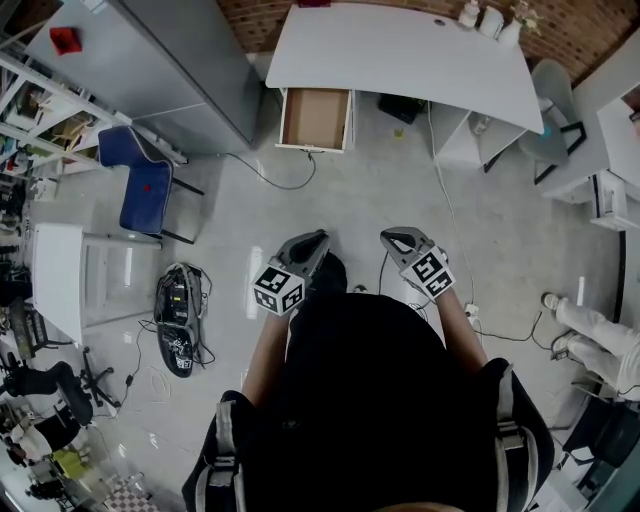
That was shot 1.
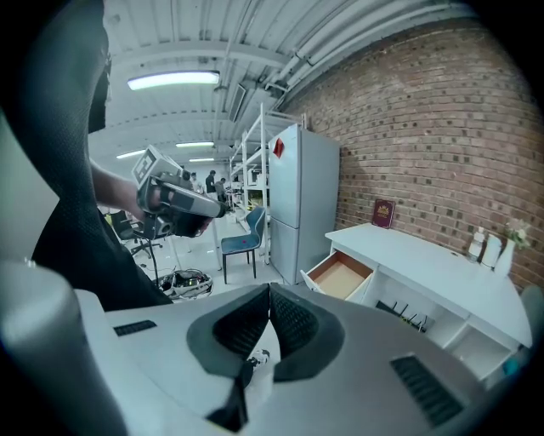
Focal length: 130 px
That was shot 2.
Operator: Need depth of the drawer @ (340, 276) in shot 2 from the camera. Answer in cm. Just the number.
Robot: 72.7
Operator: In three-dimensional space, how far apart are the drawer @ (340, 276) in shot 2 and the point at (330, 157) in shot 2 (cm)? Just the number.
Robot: 98.9
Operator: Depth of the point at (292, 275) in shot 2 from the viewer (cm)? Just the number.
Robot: 122.2
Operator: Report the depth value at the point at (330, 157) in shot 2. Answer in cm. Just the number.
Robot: 104.7
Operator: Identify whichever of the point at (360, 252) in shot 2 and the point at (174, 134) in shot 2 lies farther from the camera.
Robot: point at (174, 134) in shot 2
